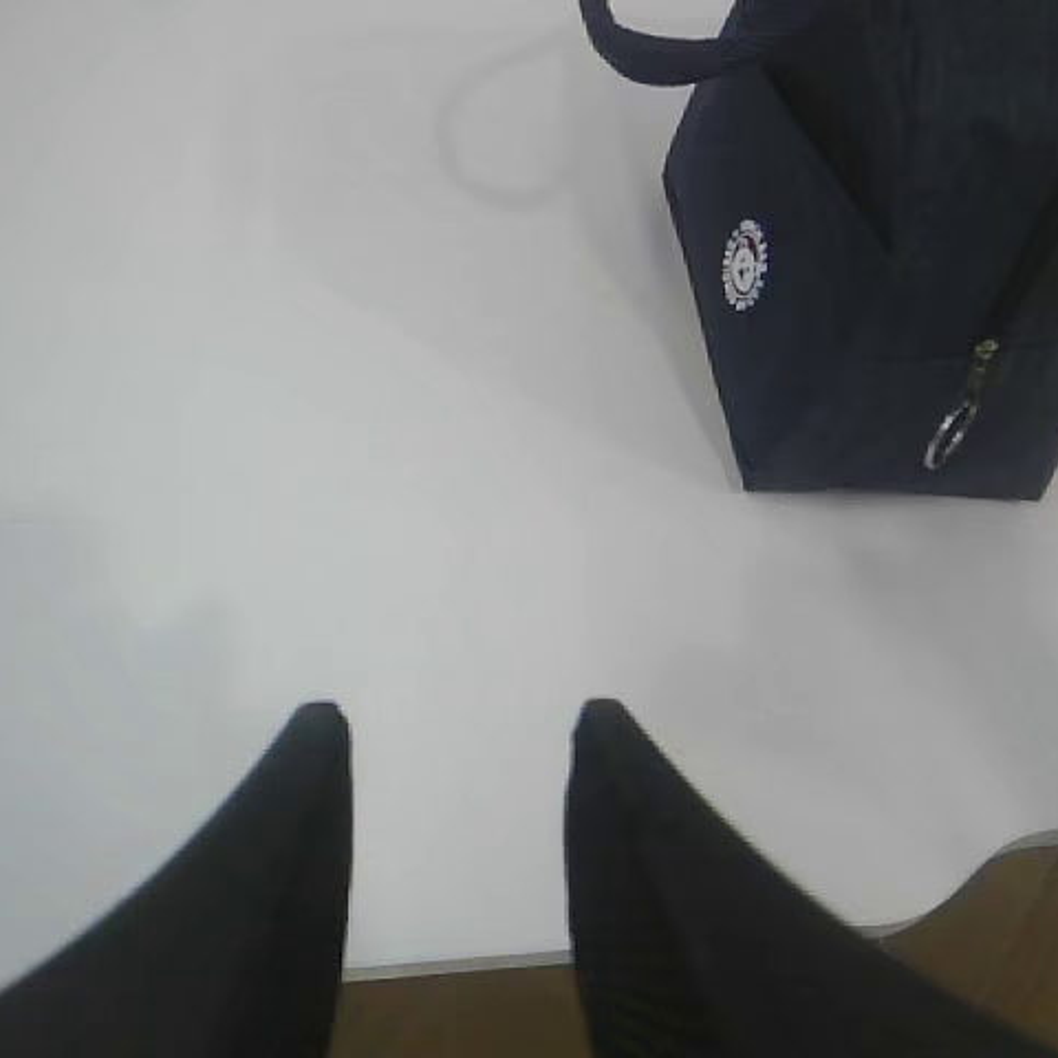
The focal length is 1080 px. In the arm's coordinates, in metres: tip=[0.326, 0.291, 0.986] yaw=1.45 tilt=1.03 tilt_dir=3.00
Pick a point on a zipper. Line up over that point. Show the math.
Zipper: pixel (959, 408)
Spot straight below the gripper: below the picture
Error right in the picture ≈ 0.174 m
Error up in the picture ≈ 0.199 m
Picture right, in the arm's axes = (cos(yaw), sin(yaw)) = (cos(1.45), sin(1.45)) = (0.121, 0.993)
Picture up, in the arm's axes = (-sin(yaw), cos(yaw)) = (-0.993, 0.121)
Move = error right · picture right + error up · picture up = 0.174 · (0.121, 0.993) + 0.199 · (-0.993, 0.121) = (-0.177, 0.197) m
New position = tip + move = (0.326, 0.291) + (-0.177, 0.197) = (0.149, 0.488) m
Distance to move = √((-0.177)² + 0.197²) = 0.265 m
Already lined up (within 0.02 m)? 0.265 ≥ 0.02, so no
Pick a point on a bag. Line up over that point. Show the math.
Bag: pixel (907, 177)
Spot straight below the gripper: below the picture
Error right in the picture ≈ 0.128 m
Error up in the picture ≈ 0.211 m
Picture right, in the arm's axes = (cos(yaw), sin(yaw)) = (cos(1.45), sin(1.45)) = (0.121, 0.993)
Picture up, in the arm's axes = (-sin(yaw), cos(yaw)) = (-0.993, 0.121)
Move = error right · picture right + error up · picture up = 0.128 · (0.121, 0.993) + 0.211 · (-0.993, 0.121) = (-0.194, 0.153) m
New position = tip + move = (0.326, 0.291) + (-0.194, 0.153) = (0.132, 0.444) m
Distance to move = √((-0.194)² + 0.153²) = 0.247 m
Already lined up (within 0.02 m)? 0.247 ≥ 0.02, so no
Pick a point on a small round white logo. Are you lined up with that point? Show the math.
Small round white logo: pixel (743, 258)
Spot straight below the gripper: below the picture
Error right in the picture ≈ 0.118 m
Error up in the picture ≈ 0.281 m
Picture right, in the arm's axes = (cos(yaw), sin(yaw)) = (cos(1.45), sin(1.45)) = (0.121, 0.993)
Picture up, in the arm's axes = (-sin(yaw), cos(yaw)) = (-0.993, 0.121)
Move = error right · picture right + error up · picture up = 0.118 · (0.121, 0.993) + 0.281 · (-0.993, 0.121) = (-0.265, 0.151) m
New position = tip + move = (0.326, 0.291) + (-0.265, 0.151) = (0.061, 0.442) m
Distance to move = √((-0.265)² + 0.151²) = 0.305 m
Lined up (within 0.02 m)? 0.305 ≥ 0.02, so no
